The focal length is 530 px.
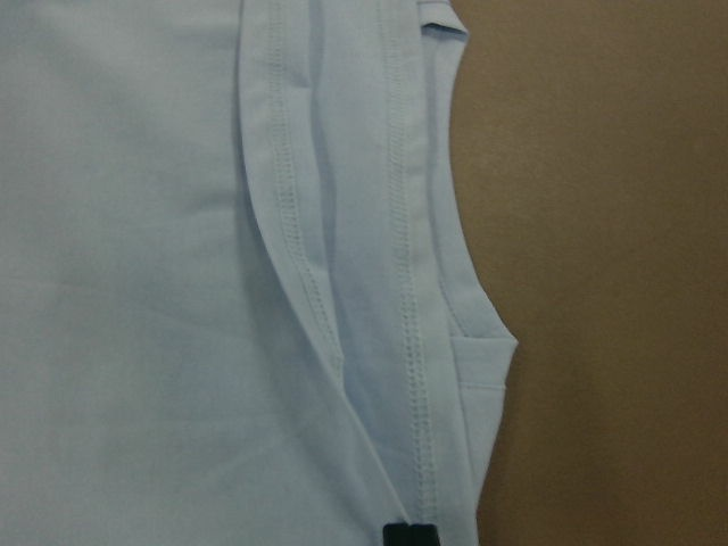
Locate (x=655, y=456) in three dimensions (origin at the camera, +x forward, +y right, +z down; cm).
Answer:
(19.2, 10.6, 6.8)

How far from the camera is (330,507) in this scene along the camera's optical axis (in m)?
0.18

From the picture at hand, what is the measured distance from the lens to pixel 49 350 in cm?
19.4

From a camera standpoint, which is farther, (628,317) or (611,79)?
(611,79)

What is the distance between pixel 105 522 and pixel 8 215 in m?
0.13

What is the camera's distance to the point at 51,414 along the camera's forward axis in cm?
18.5

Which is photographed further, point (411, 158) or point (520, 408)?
point (411, 158)

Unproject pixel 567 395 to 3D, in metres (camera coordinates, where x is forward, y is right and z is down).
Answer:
(0.199, 0.076, 0.047)

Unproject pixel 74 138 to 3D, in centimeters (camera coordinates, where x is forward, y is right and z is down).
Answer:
(23.1, -12.8, -5.9)

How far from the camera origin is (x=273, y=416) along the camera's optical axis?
0.621 feet

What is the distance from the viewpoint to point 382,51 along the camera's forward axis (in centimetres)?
26.1

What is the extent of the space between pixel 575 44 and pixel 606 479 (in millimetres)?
210

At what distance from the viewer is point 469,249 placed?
222 millimetres

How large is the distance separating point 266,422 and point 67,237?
0.11 metres

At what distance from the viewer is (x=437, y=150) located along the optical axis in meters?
0.24

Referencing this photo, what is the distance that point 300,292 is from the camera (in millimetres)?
208

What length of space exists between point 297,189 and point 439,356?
93 mm

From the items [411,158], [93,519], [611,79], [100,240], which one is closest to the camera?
[93,519]

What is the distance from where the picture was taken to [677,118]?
0.26 metres

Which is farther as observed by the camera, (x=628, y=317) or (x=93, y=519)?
(x=628, y=317)

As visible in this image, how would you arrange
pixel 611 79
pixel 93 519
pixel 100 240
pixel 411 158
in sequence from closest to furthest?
pixel 93 519
pixel 100 240
pixel 411 158
pixel 611 79

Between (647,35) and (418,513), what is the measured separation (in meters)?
0.26

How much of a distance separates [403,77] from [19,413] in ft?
0.70
